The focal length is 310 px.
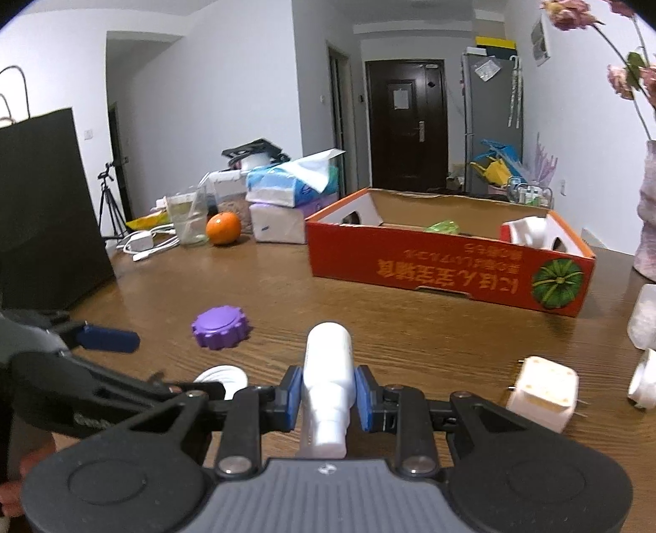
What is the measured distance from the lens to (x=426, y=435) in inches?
2.54

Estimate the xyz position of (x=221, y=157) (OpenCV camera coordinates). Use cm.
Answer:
(-109.2, -115.2, 298.2)

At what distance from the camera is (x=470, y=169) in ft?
8.73

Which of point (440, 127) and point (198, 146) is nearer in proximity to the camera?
point (198, 146)

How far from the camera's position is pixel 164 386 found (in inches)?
5.16

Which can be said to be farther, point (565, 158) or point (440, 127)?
point (440, 127)

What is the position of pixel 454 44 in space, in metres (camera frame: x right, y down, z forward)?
(1.796, -3.286, 3.412)

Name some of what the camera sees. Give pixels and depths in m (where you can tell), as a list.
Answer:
- cream-coloured plug adapter (543, 395): 0.145 m
- white plastic bottle (329, 374): 0.130 m
- wooden table (391, 324): 0.286 m
- red-and-white container (527, 234): 0.214 m
- short white ring (645, 385)
- red cardboard box (450, 265): 0.307 m

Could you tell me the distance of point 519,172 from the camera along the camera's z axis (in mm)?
1967

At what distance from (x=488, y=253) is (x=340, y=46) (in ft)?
13.57

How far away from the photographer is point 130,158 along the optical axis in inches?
134.40

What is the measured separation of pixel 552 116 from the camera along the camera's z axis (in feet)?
4.85

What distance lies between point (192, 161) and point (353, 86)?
2.37 m

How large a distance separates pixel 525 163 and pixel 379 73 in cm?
282.8

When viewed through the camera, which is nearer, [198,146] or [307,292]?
[307,292]

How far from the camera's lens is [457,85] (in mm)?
3722

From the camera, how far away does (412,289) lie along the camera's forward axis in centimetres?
34.1

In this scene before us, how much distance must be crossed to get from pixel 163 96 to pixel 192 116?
60.1 centimetres
